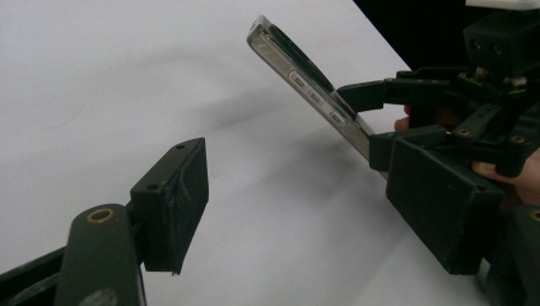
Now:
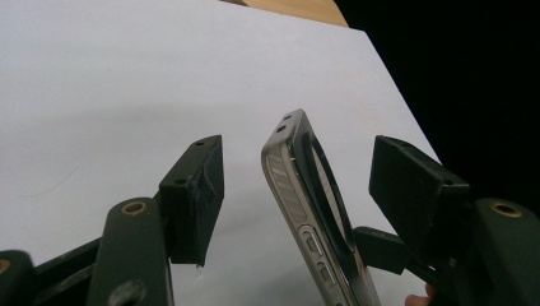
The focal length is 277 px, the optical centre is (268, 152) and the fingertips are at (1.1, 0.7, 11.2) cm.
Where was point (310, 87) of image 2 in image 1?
[280, 18]
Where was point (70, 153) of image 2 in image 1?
[77, 92]
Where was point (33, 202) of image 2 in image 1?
[56, 132]
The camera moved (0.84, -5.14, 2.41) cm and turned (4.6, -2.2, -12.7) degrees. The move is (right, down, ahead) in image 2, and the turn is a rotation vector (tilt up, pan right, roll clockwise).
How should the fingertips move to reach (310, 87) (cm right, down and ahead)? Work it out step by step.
In image 1: (280, 18)
Lens distortion: small
Corrected for the turn = (280, 18) rotated by (-4.6, 2.2, 12.7) degrees = (316, 51)
Parallax in y = 51 - 87 = -36 px
Pixels from centre = 51 - 152 = -101 px
Depth = (focal length * move down - pixels from centre * move ahead) / parallax = (277 * (-5.14) - (-101) * 2.41) / (-36) = (-1423.78 - (-243.41)) / (-36) = -1180.37 / (-36) = 32.8 cm
Right of the camera = (x - centre x) * depth / focal length = (310 - 268) * 32.8 / 277 = 5.0 cm
Down from the camera = (y - centre y) * depth / focal length = (87 - 152) * 32.8 / 277 = -7.7 cm
From the fingertips = (right, down, depth) - fingertips = (5.0, -7.7, 32.8) - (1.1, 0.7, 11.2) = (3.9, -8.4, 21.6) cm
Between the fingers? no
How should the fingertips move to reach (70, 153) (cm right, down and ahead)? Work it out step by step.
In image 1: (77, 92)
Lens distortion: small
Corrected for the turn = (77, 92) rotated by (-4.6, 2.2, 12.7) degrees = (110, 79)
Parallax in y = 79 - 153 = -74 px
Pixels from centre = 79 - 152 = -73 px
Depth = (focal length * move down - pixels from centre * move ahead) / parallax = (277 * (-5.14) - (-73) * 2.41) / (-74) = (-1423.78 - (-175.93)) / (-74) = -1247.85 / (-74) = 16.9 cm
Right of the camera ~ -12.3 cm
Down from the camera ~ 0.1 cm
From the fingertips = (right, down, depth) - fingertips = (-12.3, 0.1, 16.9) - (1.1, 0.7, 11.2) = (-13.4, -0.6, 5.7) cm
Between the fingers? no
